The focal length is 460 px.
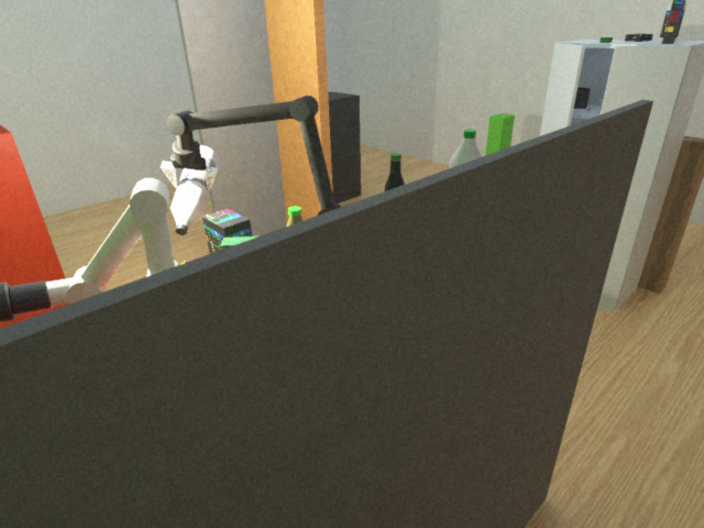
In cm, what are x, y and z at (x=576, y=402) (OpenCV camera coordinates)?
(88.8, 54.5, 182.2)

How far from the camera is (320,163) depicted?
114.9cm

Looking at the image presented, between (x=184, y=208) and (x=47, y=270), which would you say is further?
(x=47, y=270)

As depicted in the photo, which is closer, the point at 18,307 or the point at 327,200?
the point at 18,307

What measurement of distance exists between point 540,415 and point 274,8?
2130mm

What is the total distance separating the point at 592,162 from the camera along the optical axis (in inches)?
30.83

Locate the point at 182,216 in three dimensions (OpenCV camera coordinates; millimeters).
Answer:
(-462, -130, 1255)

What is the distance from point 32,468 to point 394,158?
109.5 centimetres

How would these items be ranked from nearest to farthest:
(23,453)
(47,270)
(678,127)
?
(23,453) < (47,270) < (678,127)

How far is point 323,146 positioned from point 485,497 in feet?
5.85

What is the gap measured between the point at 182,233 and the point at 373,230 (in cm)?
93.9

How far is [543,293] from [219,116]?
0.84m

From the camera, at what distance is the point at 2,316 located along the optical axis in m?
0.88

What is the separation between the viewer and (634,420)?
5.682 ft

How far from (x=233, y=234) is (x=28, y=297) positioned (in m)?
0.41

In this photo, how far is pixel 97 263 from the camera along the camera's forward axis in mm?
918

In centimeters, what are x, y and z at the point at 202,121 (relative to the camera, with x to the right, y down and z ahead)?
(-36.6, -35.0, 113.3)

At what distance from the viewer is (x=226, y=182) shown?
2.67 metres

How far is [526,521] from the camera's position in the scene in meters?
1.38

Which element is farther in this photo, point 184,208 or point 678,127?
point 678,127

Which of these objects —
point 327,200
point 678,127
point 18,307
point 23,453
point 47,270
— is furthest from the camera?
point 678,127

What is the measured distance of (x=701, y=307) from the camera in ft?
7.77

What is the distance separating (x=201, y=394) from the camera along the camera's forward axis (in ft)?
1.23
